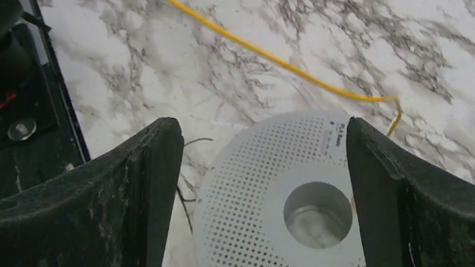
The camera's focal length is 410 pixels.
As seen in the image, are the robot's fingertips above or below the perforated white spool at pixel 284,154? Above
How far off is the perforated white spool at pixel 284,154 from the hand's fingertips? About 219 millimeters
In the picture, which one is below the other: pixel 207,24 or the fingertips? The fingertips
